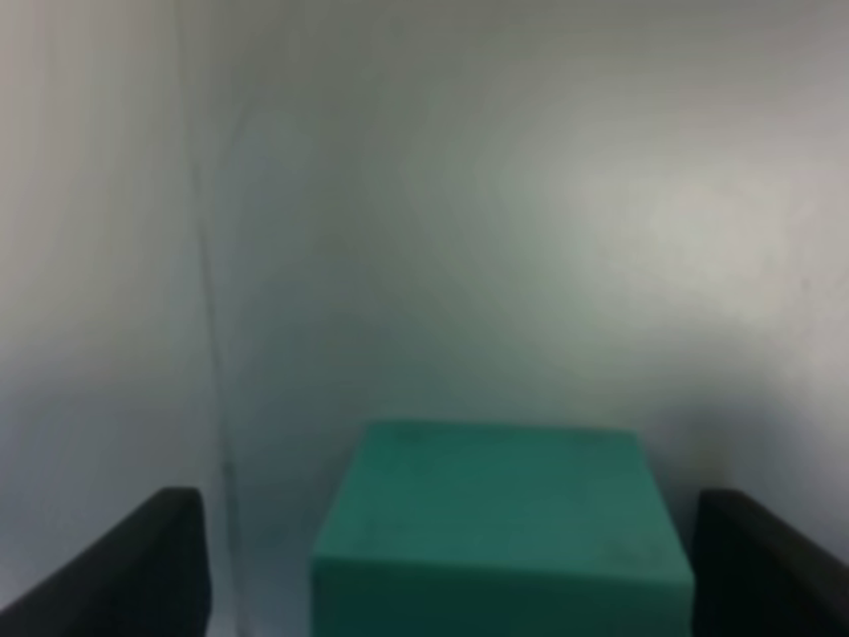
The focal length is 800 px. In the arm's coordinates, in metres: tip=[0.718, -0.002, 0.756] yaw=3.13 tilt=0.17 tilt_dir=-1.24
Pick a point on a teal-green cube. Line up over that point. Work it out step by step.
Teal-green cube: at (467, 530)
Going straight down, the gripper lands at: (453, 519)
Error right in the picture ≈ 0.002 m
Error up in the picture ≈ 0.012 m
Picture right, in the arm's axes = (cos(yaw), sin(yaw)) = (cos(3.13), sin(3.13)) = (-1.000, 0.012)
Picture up, in the arm's axes = (-sin(yaw), cos(yaw)) = (-0.012, -1.000)
Move = error right × picture right + error up × picture up = 0.002 × (-1.000, 0.012) + 0.012 × (-0.012, -1.000) = (-0.002, -0.012) m
Target = tip + move = (0.718, -0.002) + (-0.002, -0.012) = (0.716, -0.014) m
Length of the move = √((-0.002)² + (-0.012)²) = 0.012 m
Lined up before the move (within 0.02 m)? 0.012 < 0.02, so yes
